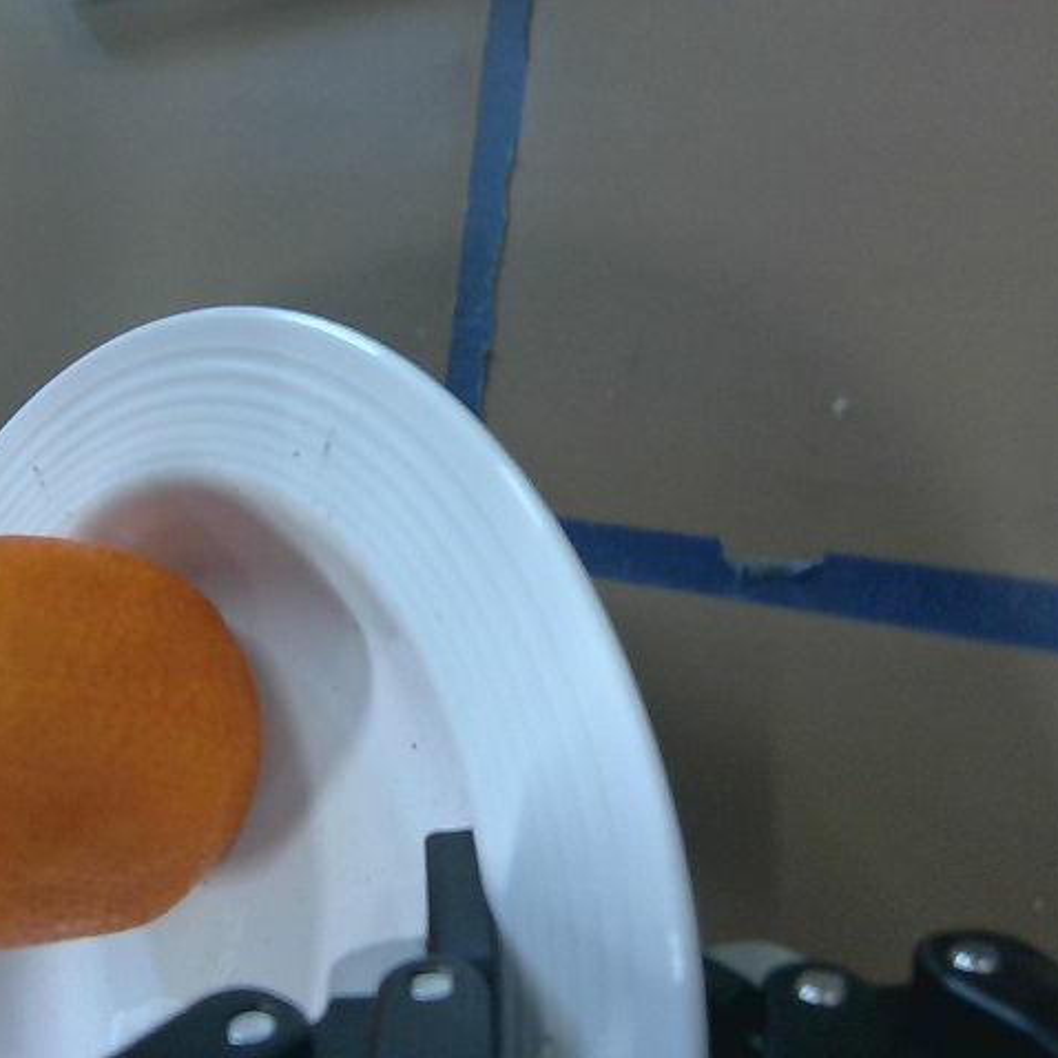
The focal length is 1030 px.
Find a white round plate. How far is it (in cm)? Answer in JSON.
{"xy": [412, 609], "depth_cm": 13.9}
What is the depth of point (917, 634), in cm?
15.7
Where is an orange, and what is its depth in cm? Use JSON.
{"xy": [29, 753], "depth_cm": 15.9}
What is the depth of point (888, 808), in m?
0.159
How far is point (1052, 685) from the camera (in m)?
0.147
